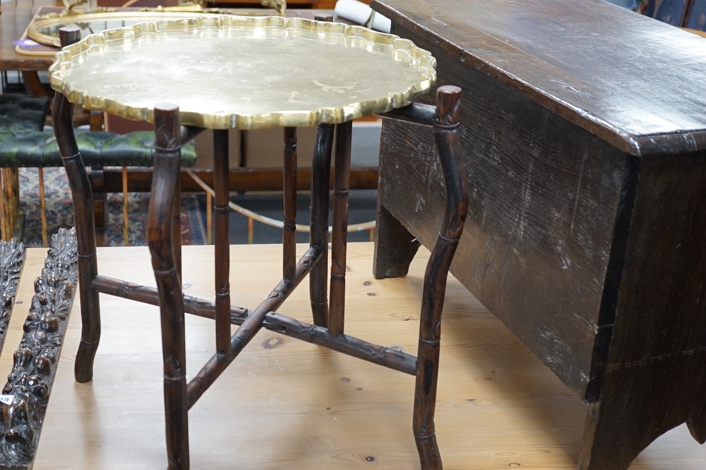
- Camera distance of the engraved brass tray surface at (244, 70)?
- 196 cm
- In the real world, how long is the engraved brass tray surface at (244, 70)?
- 56 cm
